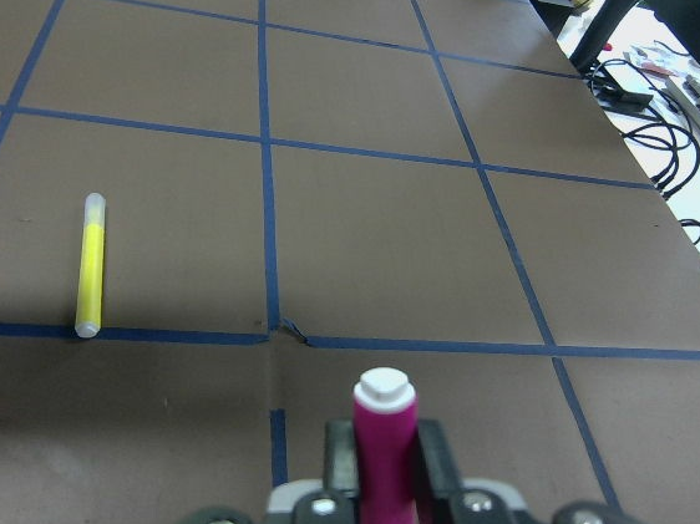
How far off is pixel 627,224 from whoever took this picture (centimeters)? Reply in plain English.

In this image, the depth of pixel 627,224 is roughly 64.6cm.

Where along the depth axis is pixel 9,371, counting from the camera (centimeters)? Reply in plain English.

Pixel 9,371 has a depth from the camera of 37.3cm.

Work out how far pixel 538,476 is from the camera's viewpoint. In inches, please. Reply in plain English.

Looking through the camera, pixel 538,476 is about 16.5in away.

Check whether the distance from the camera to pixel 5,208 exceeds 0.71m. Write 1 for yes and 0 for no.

0

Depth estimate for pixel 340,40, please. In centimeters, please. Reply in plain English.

Pixel 340,40 sits 76.4cm from the camera.

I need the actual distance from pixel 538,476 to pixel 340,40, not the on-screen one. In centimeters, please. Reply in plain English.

The distance of pixel 538,476 from pixel 340,40 is about 58.7cm.

